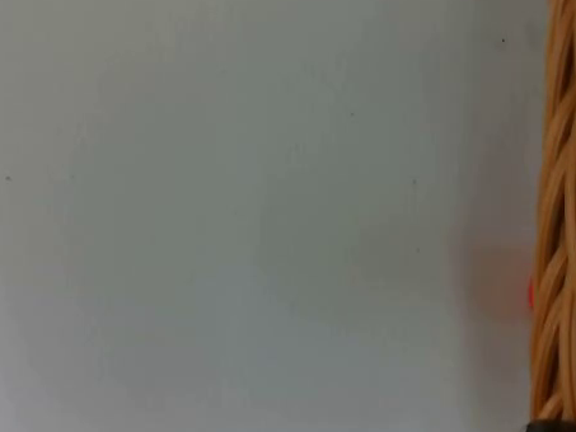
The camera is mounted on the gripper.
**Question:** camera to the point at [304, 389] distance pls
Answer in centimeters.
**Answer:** 27.6 cm

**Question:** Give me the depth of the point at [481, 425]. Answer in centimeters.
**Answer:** 29.5 cm

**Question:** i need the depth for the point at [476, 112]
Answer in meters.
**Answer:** 0.303 m

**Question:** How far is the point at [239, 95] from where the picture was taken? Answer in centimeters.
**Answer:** 27.6 cm

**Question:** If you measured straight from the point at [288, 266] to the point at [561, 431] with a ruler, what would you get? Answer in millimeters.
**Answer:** 154 mm

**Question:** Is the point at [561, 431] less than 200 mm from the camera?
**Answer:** yes

